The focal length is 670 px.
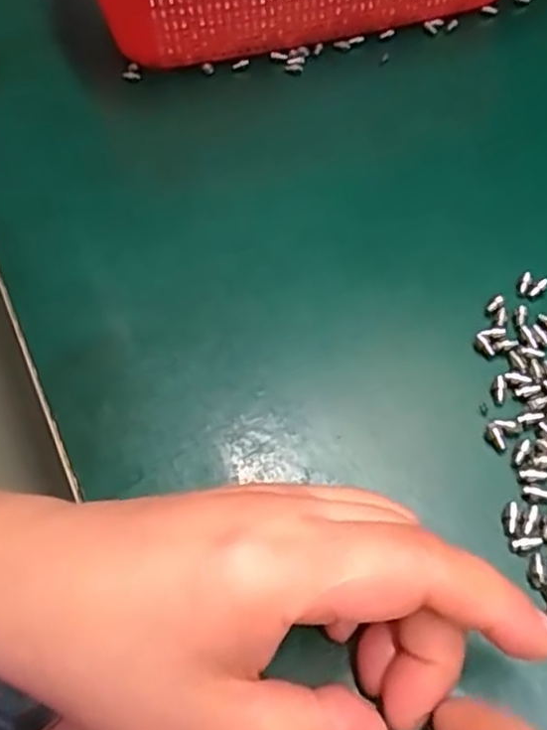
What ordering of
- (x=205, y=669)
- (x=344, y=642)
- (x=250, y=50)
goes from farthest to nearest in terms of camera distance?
(x=250, y=50) > (x=344, y=642) > (x=205, y=669)

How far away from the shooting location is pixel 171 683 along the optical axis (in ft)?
0.55

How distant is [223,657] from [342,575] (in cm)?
3.4

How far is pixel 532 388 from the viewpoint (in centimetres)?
25.0

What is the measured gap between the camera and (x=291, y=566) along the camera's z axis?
16.6 centimetres

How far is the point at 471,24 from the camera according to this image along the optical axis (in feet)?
1.27

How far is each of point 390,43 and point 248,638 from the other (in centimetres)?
34.4

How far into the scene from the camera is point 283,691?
18.4 cm

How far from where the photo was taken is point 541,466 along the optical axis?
0.23m

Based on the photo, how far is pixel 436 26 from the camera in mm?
384

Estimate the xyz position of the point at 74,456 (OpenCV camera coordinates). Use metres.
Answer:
(-0.073, 0.033, 0.259)

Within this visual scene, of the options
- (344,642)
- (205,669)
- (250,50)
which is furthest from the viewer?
(250,50)

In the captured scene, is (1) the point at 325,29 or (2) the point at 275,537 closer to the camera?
(2) the point at 275,537

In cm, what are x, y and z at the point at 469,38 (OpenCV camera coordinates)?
(12.1, -20.1, 38.7)

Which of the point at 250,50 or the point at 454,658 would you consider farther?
the point at 250,50

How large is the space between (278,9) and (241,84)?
0.159ft

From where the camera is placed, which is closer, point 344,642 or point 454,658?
point 454,658

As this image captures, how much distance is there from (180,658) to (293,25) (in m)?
0.33

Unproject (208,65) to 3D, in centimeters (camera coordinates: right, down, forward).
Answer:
(-3.7, -17.3, 37.1)

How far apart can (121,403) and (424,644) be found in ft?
0.46

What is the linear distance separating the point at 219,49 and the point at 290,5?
4.7 centimetres

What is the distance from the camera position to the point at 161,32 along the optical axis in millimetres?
353

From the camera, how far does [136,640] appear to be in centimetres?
17.0
